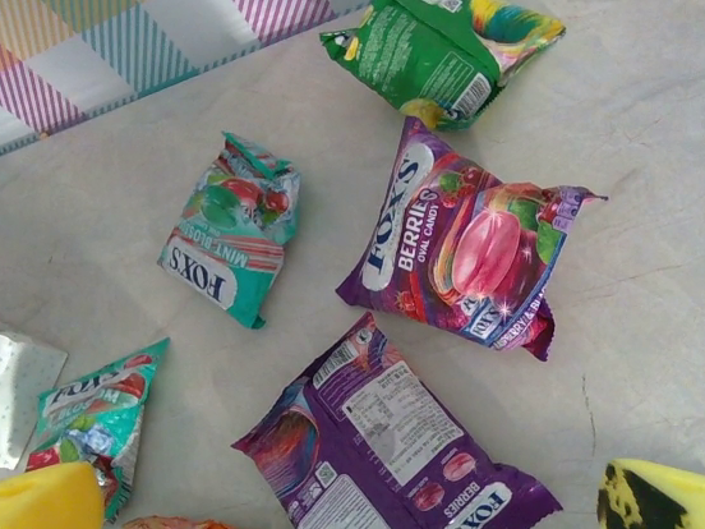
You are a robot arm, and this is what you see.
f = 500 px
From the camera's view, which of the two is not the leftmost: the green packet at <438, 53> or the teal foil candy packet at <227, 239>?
the green packet
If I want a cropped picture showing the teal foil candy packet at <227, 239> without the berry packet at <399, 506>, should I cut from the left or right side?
right
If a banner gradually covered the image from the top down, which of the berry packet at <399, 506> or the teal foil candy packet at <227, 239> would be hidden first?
the teal foil candy packet
